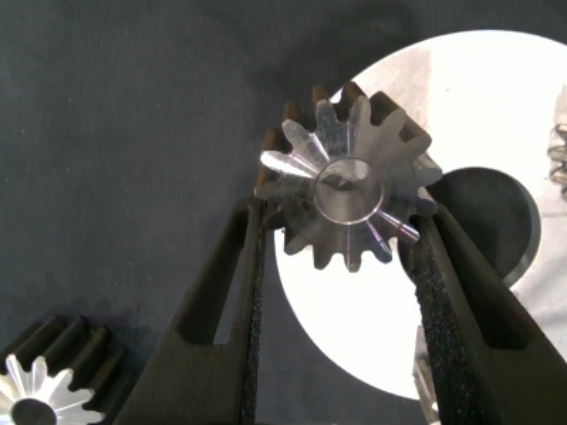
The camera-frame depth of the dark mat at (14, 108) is 16.6 centimeters.
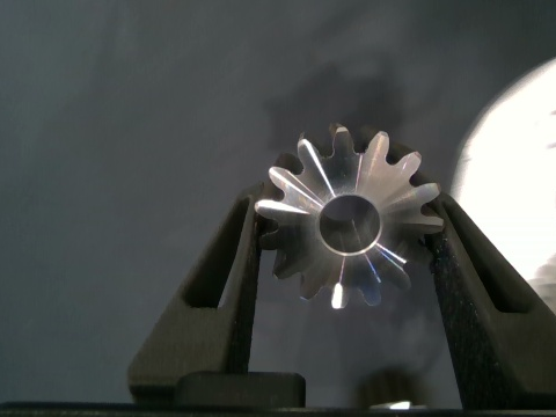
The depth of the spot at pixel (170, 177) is 18.6 centimeters.
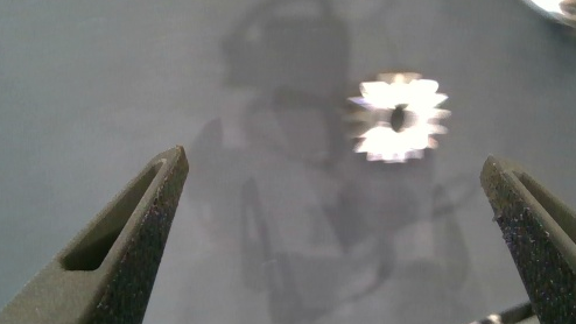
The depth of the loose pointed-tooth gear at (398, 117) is 19.7 centimeters.
